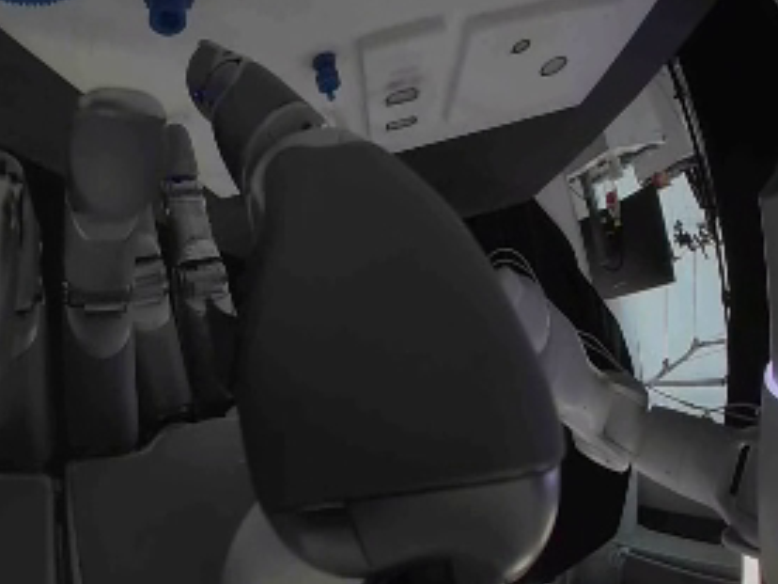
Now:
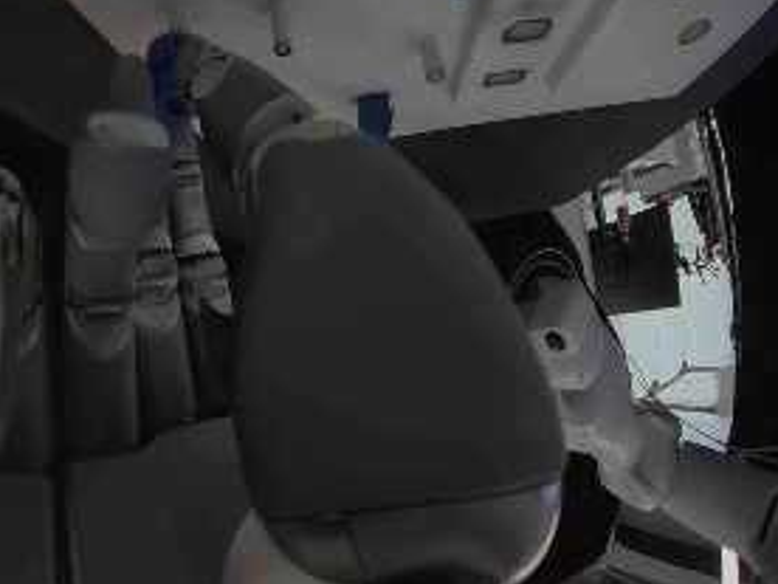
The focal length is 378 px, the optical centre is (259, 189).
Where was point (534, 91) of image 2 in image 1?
[436, 125]
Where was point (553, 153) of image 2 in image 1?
[487, 162]
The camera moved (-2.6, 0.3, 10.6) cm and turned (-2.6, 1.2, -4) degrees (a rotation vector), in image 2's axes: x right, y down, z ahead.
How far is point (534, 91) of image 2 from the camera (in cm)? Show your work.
In image 1: (436, 125)
Lens distortion: too large to triangulate
Estimated depth ≈ 20.4 cm
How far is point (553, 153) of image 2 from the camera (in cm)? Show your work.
In image 1: (487, 162)
Lens distortion: too large to triangulate
Estimated depth ≈ 32.1 cm
